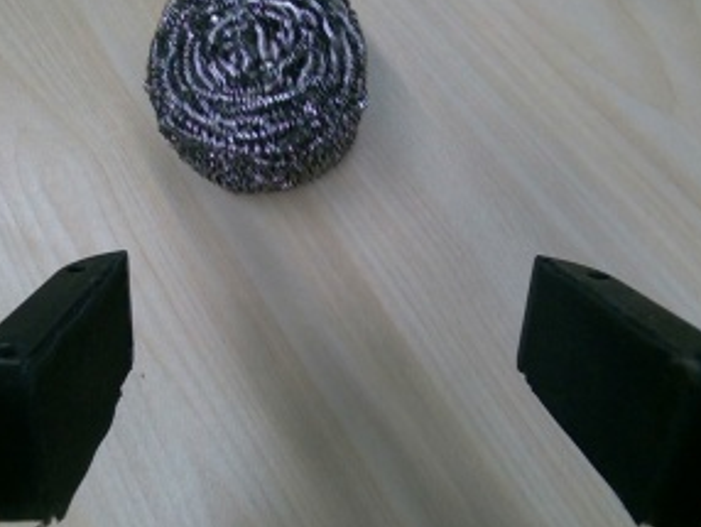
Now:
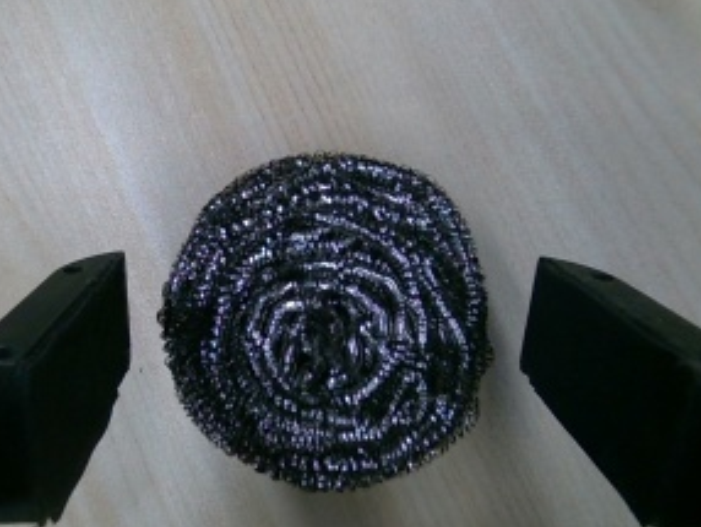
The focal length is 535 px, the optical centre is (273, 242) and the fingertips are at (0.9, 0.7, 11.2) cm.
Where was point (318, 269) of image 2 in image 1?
[246, 5]
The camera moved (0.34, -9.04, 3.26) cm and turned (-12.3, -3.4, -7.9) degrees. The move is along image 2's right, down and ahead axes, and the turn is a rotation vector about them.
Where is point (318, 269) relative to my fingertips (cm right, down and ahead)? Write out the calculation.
In image 1: (246, 5)
Lens distortion: small
Without the rotation = (246, 5) rotated by (12.3, 3.4, 7.9) degrees = (322, -149)
Parallax in y = -149 - 269 = -418 px
Pixels from centre = -149 - 242 = -391 px
Depth = (focal length × move down - pixels from centre × move ahead) / parallax = (535 × (-9.04) - (-391) × 3.26) / (-418) = (-4836.4 - (-1274.66)) / (-418) = -3561.74 / (-418) = 8.5 cm
Right of the camera = (x - centre x) × depth / focal length = (318 - 273) × 8.5 / 535 = 0.7 cm
Down from the camera = (y - centre y) × depth / focal length = (269 - 242) × 8.5 / 535 = 0.4 cm
From the fingertips = (right, down, depth) - fingertips = (0.7, 0.4, 8.5) - (0.9, 0.7, 11.2) = (-0.2, -0.3, -2.7) cm
Would the fingertips close on that exact spot? maybe
